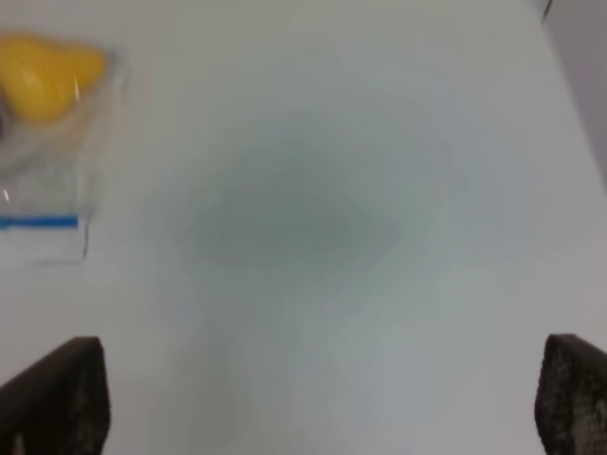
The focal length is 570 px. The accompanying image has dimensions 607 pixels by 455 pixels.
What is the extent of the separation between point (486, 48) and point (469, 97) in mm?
79

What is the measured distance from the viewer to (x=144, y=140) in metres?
0.499

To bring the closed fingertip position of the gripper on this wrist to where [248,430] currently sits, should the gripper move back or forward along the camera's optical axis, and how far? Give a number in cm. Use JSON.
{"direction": "forward", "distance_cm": 23.9}

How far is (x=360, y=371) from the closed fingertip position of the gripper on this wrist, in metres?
0.274

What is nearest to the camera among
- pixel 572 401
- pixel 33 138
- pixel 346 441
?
pixel 572 401

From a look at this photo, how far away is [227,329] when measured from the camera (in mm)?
398

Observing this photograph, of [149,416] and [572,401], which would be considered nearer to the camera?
[572,401]

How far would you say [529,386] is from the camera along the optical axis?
1.253ft

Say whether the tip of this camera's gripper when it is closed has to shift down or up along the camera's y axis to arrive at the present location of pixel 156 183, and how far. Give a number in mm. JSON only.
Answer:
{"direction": "up", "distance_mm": 70}

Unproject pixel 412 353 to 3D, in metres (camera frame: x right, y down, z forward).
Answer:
(0.076, 0.084, 0.392)

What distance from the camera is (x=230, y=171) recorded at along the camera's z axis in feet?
1.583

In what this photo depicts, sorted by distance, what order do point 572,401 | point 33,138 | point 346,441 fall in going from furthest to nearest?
point 33,138 > point 346,441 > point 572,401

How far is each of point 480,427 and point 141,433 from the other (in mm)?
212

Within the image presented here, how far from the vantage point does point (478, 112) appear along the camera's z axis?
21.03 inches

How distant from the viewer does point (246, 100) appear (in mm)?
533

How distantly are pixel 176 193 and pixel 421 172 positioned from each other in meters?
0.206

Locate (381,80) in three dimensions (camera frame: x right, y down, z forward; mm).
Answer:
(78, -146, 556)

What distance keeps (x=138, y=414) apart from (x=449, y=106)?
377 mm

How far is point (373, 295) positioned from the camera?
0.418m

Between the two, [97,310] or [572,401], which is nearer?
[572,401]

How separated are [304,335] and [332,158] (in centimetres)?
16.8

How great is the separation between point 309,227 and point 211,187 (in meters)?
0.090

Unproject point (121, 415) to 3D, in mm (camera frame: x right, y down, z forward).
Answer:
(-113, 116, 363)

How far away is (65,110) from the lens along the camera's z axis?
488 millimetres

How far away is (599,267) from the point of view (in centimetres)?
43.8

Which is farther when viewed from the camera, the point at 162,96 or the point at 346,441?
the point at 162,96

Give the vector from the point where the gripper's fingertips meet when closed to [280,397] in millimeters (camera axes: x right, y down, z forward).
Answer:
(-19, 77, 252)
